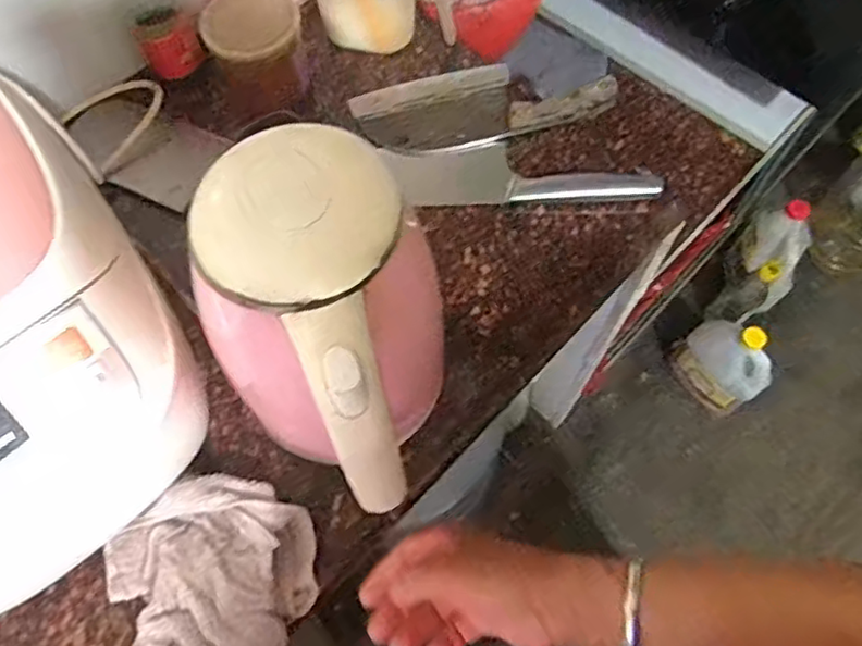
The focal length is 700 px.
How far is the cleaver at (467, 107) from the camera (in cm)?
66.4
